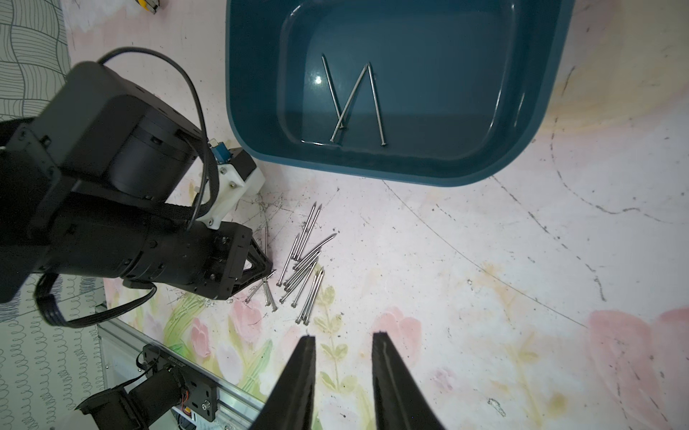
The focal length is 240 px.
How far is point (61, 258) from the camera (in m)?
0.144
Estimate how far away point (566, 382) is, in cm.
20.2
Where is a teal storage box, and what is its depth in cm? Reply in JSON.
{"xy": [254, 75], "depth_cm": 23.7}
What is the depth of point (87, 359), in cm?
57.3
